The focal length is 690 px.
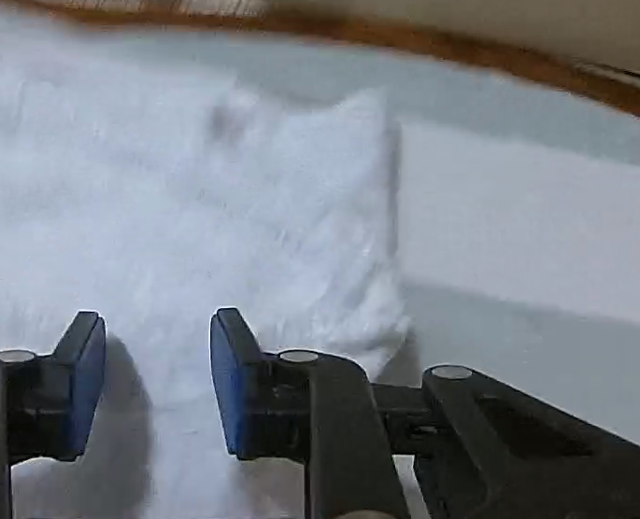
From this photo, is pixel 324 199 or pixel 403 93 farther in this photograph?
pixel 403 93

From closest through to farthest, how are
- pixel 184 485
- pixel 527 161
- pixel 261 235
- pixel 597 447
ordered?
1. pixel 597 447
2. pixel 184 485
3. pixel 261 235
4. pixel 527 161

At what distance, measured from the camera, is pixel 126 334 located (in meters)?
0.174

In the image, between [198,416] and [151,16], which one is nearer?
[198,416]

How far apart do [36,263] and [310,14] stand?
0.506 feet

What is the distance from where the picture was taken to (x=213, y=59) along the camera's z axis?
0.255m

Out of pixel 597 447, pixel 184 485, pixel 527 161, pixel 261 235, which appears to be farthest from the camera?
pixel 527 161

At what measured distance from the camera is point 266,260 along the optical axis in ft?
0.633

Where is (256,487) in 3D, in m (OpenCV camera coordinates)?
(-0.012, 0.051, 0.148)

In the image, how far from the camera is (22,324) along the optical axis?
17.3cm

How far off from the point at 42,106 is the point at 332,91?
0.347 feet

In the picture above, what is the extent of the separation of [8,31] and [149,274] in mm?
147

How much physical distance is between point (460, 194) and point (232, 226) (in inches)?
3.00

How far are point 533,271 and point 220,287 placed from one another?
0.312ft

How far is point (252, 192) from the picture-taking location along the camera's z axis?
8.22 inches

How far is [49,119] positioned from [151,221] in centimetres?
6.5

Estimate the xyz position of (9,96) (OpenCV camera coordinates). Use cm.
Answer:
(-11.4, -6.0, 23.4)

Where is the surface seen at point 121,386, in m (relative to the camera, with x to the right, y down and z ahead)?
(-0.047, 0.032, 0.163)

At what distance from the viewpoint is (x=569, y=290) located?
0.671ft

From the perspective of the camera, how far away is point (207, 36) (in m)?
0.262

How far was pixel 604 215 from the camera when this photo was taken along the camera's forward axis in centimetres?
22.3

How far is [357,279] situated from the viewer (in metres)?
0.192

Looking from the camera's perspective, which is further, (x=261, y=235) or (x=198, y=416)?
(x=261, y=235)
